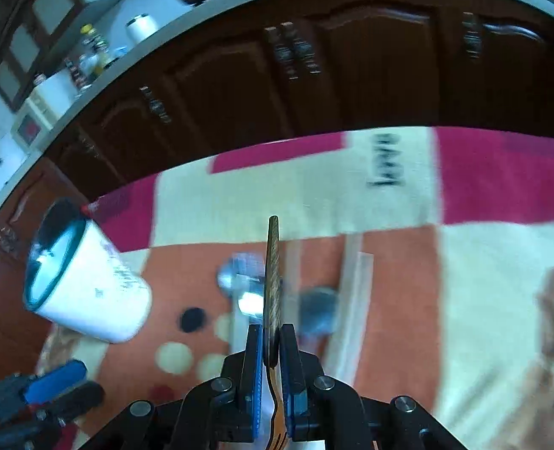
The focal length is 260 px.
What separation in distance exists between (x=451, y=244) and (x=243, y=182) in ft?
0.691

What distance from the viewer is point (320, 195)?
24.3 cm

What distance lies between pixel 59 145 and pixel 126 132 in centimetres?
43.3

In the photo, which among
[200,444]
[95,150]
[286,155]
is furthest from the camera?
[95,150]

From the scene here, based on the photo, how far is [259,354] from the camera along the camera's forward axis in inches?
3.57

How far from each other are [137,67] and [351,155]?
0.676m

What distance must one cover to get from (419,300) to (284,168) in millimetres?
174

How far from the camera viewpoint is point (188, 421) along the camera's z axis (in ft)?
0.175

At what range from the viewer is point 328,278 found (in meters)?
0.206

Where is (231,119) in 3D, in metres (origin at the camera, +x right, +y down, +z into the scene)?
(-0.122, -0.297, 0.680)

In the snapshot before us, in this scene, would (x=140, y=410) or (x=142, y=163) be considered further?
(x=142, y=163)

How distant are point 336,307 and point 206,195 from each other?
194 mm

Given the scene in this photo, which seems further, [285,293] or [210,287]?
[210,287]

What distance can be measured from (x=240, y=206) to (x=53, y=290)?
203 mm

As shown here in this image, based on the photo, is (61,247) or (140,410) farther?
(61,247)

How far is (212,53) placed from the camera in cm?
53.0

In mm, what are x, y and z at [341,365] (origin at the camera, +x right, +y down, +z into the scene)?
(43, 90, 150)

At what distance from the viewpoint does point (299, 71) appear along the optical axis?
54.1cm

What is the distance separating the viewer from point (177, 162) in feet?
2.747

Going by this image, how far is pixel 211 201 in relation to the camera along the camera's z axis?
0.292 m

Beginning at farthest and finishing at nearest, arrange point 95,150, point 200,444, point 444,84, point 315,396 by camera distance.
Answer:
1. point 95,150
2. point 444,84
3. point 315,396
4. point 200,444

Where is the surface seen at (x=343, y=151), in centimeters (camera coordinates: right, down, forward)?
(6.2, -7.1, 23.7)

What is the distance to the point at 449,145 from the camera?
0.195 m
